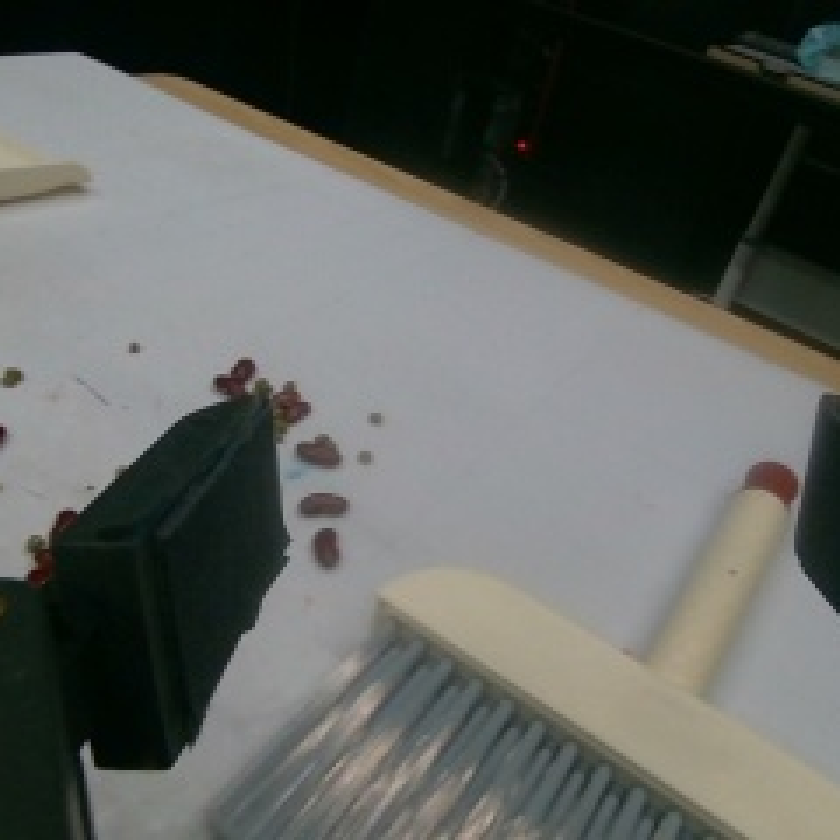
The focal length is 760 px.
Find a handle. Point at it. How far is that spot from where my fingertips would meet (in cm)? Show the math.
Where the fingertips would meet: at (542, 463), depth ≈ 11.2 cm
Handle: at (698, 635), depth ≈ 25.4 cm
Forward = object depth − fingertip depth = 25.4 − 11.2 = 14.2 cm
Right of the fingertips ≈ 6.4 cm
Down from the fingertips ≈ 6.6 cm
Distance = √(forward² + right² + down²) = √(14.2² + 6.4² + 6.6²) = 16.9 cm
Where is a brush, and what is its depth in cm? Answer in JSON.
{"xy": [491, 726], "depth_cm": 20.6}
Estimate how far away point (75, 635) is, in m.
0.064
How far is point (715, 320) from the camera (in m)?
0.533
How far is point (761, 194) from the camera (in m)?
1.645
